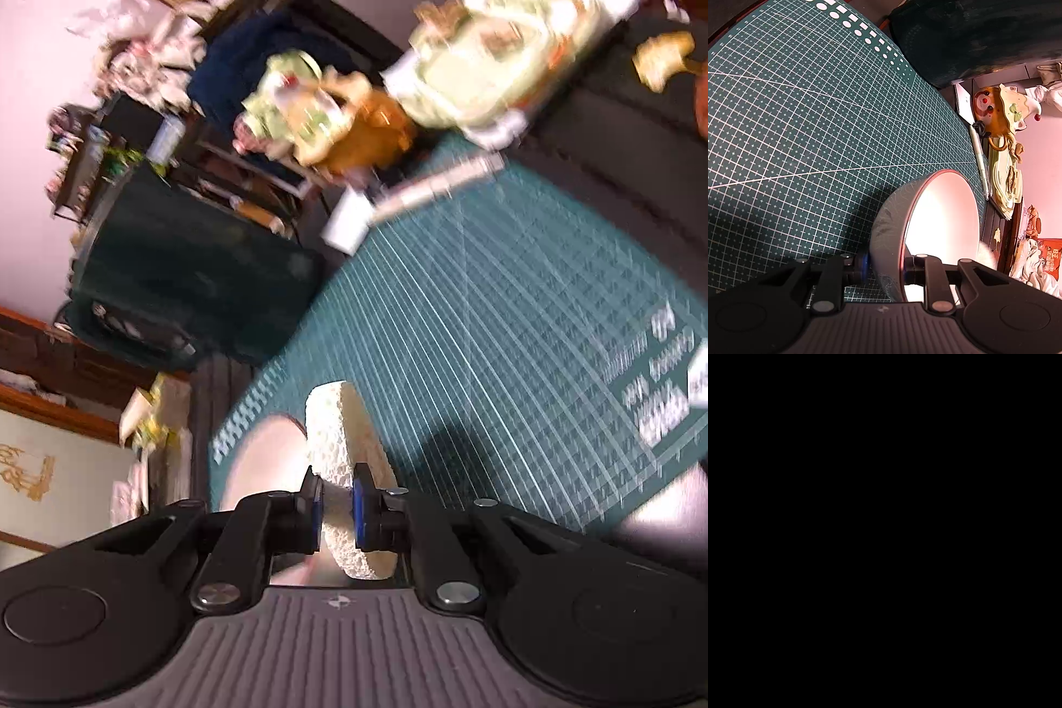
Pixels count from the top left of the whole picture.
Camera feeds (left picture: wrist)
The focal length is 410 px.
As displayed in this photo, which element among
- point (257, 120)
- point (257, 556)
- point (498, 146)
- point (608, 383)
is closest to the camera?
point (257, 556)

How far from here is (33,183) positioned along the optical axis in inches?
62.91

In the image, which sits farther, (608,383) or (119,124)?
(119,124)

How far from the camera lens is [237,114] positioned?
113.0 centimetres

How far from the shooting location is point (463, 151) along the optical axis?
28.0cm

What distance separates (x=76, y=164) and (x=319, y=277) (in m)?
2.144

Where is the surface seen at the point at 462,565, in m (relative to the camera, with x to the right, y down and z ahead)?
(0.019, 0.036, 0.061)

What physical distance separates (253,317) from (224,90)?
3.689 feet

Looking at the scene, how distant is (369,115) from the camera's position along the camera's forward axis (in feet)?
0.998

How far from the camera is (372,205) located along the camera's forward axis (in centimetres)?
34.9

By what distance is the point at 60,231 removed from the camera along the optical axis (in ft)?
6.037

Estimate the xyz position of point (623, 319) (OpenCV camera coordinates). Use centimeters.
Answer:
(12.1, -1.8, 15.2)

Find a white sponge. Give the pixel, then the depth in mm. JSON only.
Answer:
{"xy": [348, 436], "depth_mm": 128}

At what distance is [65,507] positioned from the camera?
52.23 inches

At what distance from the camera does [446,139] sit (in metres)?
0.303

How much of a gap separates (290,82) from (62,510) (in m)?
1.798

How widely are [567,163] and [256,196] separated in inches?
73.15

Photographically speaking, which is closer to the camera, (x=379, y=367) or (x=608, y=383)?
(x=608, y=383)
